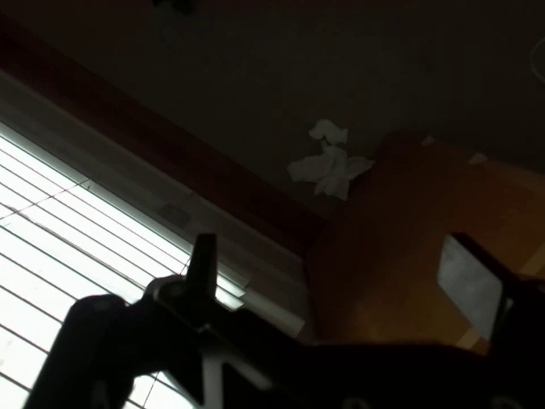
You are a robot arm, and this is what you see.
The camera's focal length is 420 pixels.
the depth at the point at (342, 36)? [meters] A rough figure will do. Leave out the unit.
1.2

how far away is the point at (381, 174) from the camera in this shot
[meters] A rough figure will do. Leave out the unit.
1.3

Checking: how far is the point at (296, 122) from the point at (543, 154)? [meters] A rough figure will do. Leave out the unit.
0.8

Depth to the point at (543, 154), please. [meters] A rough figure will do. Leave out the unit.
1.3

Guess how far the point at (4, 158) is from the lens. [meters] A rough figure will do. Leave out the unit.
0.7

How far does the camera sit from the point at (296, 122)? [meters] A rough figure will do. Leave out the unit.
1.3

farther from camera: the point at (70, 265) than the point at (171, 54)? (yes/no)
No

